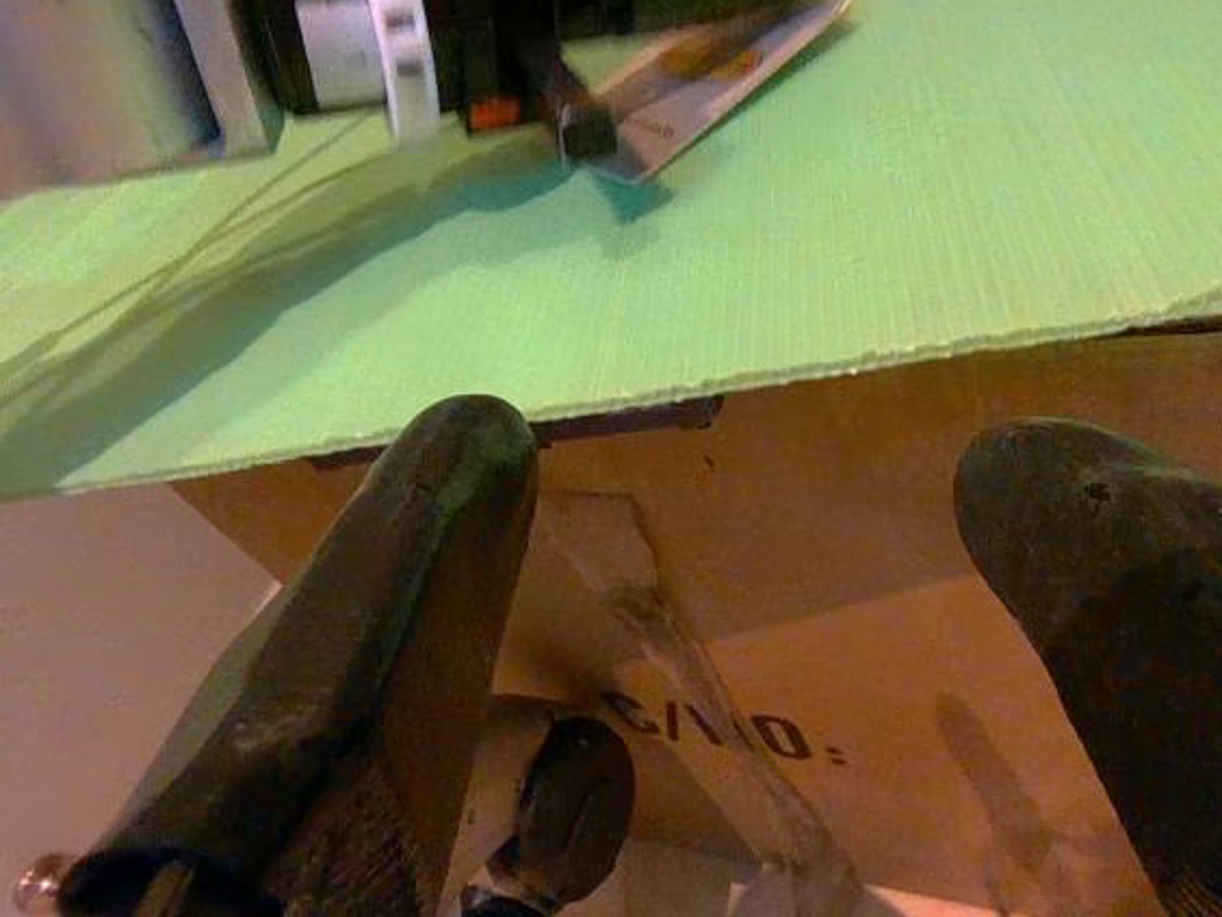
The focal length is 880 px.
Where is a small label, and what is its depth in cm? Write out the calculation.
Position in the image: (334, 22)
Endpoints: (305, 57), (375, 42)
Apparent size = sqrt((375 - 305)^2 + (57 - 42)^2) = 72 px
Real size ≈ 1.6 cm
Depth = focal length * real size / apparent size = 880 * 1.6 / 72 = 19.6 cm
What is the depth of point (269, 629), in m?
0.063
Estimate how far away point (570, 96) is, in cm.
19.5
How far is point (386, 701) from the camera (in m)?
0.061
